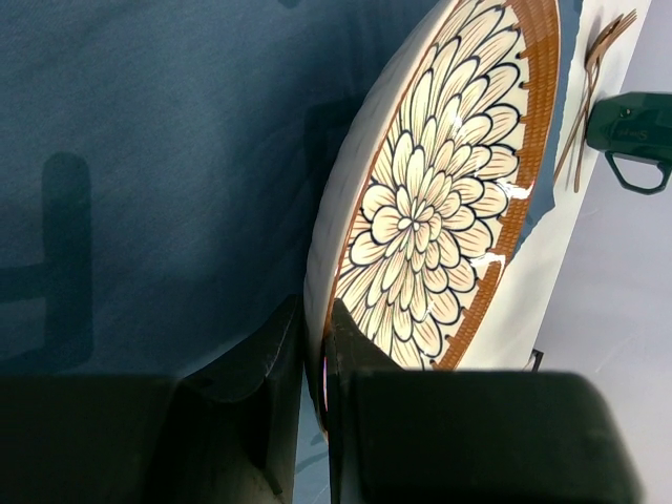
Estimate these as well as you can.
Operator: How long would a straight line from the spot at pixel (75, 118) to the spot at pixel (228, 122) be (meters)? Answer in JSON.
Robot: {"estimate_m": 0.041}
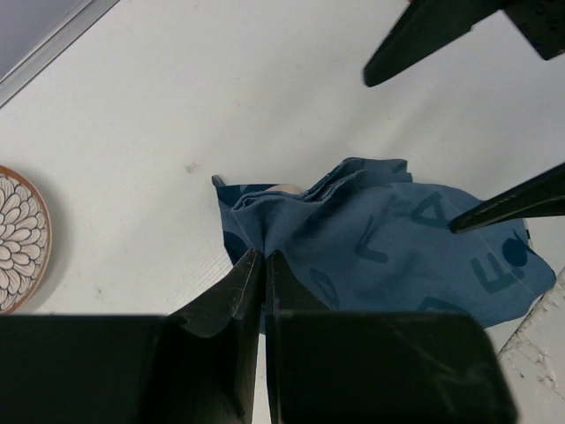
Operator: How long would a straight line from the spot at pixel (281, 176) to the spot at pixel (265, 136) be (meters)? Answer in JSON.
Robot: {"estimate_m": 0.059}
